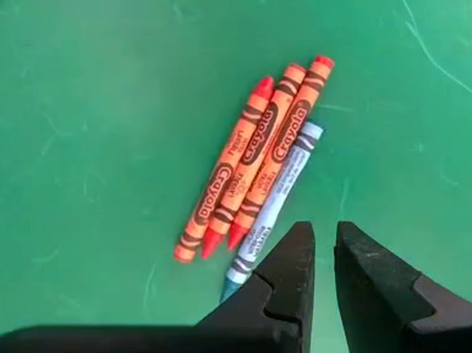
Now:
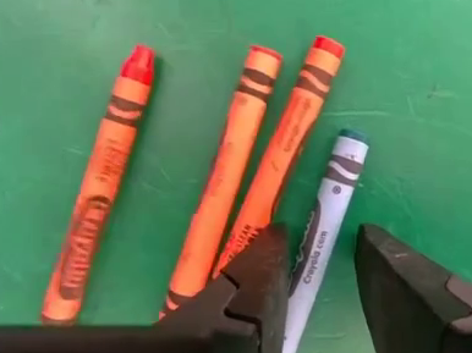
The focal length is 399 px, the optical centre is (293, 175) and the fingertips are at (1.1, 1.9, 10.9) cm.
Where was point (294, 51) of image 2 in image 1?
[303, 61]
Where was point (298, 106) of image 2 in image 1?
[308, 100]
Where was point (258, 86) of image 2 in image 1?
[292, 88]
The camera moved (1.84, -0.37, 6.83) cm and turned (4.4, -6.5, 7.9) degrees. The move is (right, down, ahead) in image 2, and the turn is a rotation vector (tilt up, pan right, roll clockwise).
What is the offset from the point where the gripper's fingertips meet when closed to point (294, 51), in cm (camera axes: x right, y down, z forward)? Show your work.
Same point in image 1: (303, 61)
Lens distortion: small
With the camera's turn undone = (303, 61) rotated by (-4.4, 6.5, -7.9) degrees = (334, 89)
Parallax in x = 334 − 294 = 40 px
Pixels from centre = 334 − 293 = 41 px
Depth = (focal length × move right − pixels from centre × move ahead) ÷ parallax = (399 × 1.84 − 41 × 6.83) ÷ 40 = (734.16 − 280.03) ÷ 40 = 454.13 ÷ 40 = 11.4 cm
Right of the camera = (x − centre x) × depth ÷ focal length = (294 − 293) × 11.4 ÷ 399 = 0.0 cm
Down from the camera = (y − centre y) × depth ÷ focal length = (51 − 175) × 11.4 ÷ 399 = -3.5 cm
Offset = (right, down, depth) − fingertips = (0.0, -3.5, 11.4) − (1.1, 1.9, 10.9) = (-1.1, -5.4, 0.5) cm
Would the fingertips close on that exact spot? no
